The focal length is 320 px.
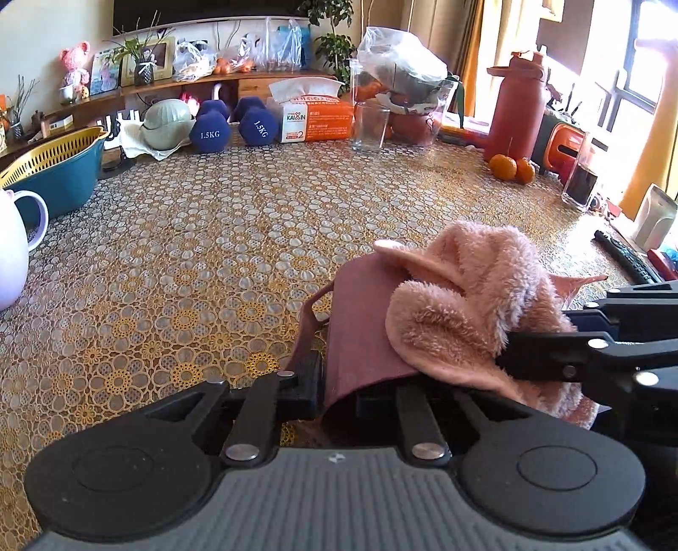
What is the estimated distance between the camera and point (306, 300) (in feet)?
0.772

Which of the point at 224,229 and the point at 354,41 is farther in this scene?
the point at 354,41

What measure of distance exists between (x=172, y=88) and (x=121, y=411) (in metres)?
1.839

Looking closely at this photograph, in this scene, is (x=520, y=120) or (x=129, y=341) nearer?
(x=129, y=341)

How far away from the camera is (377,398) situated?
0.301 feet

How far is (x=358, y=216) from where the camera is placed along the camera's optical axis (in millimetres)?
333

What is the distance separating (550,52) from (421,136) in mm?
2230

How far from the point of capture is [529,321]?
0.334 ft

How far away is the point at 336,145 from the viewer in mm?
502

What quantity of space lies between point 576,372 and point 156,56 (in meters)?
2.076

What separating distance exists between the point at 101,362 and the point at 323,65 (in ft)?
6.341

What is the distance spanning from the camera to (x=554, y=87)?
0.433 metres

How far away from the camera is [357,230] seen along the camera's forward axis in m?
0.312

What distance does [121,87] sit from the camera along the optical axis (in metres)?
1.268

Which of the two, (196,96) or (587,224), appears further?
(196,96)

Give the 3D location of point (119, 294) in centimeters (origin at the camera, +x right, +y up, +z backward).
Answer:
(-17.6, -1.0, -21.5)

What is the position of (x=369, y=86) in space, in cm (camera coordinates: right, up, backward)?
(6.4, 37.0, -51.8)

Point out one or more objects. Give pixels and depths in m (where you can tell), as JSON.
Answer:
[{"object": "dark pink container", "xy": [360, 321]}, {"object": "patterned counter", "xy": [190, 254], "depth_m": 0.260}]
